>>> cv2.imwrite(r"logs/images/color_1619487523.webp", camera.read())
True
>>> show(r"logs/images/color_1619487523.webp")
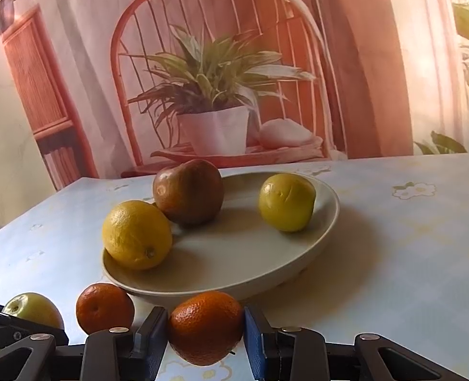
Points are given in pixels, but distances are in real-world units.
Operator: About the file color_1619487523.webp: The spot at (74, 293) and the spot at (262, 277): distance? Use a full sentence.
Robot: Going straight from the spot at (74, 293) to the spot at (262, 277) covers 0.180 metres.
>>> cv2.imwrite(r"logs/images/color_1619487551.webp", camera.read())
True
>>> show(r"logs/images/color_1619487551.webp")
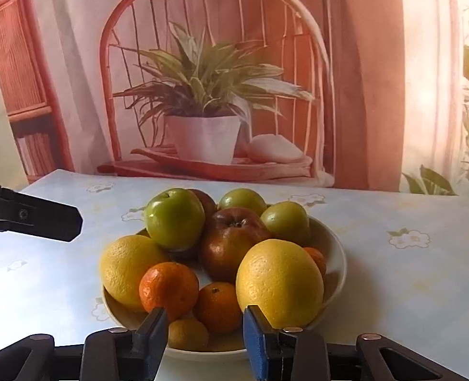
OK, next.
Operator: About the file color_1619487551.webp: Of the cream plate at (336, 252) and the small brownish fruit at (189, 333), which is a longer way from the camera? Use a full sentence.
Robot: Comparing the cream plate at (336, 252) with the small brownish fruit at (189, 333), the object at greater depth is the cream plate.
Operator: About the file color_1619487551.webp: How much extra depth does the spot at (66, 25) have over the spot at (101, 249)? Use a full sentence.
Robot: Seen from the camera, the spot at (66, 25) lies further off than the spot at (101, 249) by about 0.217 metres.
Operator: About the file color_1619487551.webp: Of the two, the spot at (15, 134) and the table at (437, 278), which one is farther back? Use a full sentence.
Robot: Looking at the spot at (15, 134) and the table at (437, 278), the one further back is the spot at (15, 134).
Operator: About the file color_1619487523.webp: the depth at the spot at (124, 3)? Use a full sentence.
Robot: The spot at (124, 3) has a depth from the camera of 0.573 metres.
